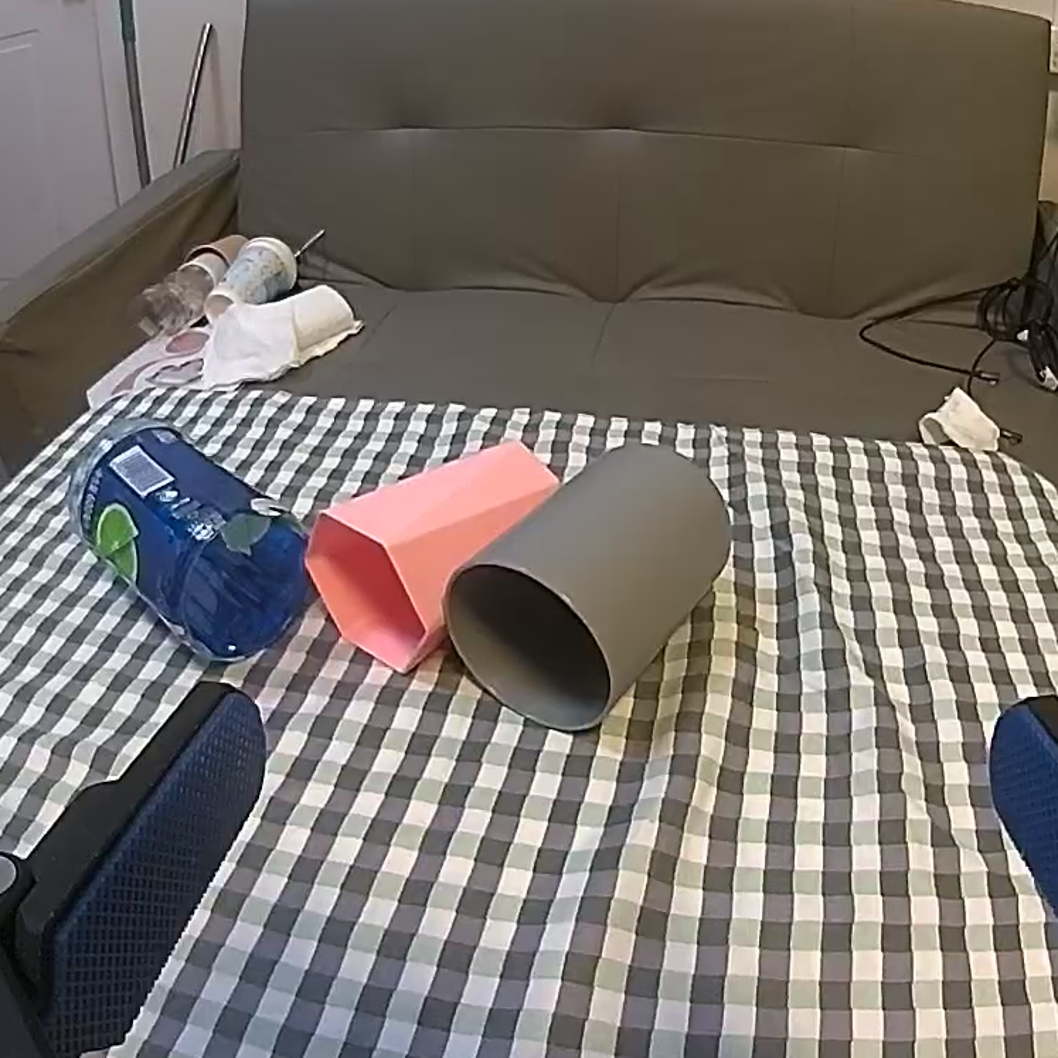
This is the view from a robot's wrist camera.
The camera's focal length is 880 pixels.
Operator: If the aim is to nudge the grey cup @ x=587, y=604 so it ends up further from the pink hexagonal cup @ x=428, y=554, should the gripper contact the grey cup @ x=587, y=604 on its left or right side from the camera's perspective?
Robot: Left
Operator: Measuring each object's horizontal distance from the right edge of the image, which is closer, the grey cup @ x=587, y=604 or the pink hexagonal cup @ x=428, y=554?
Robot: The grey cup
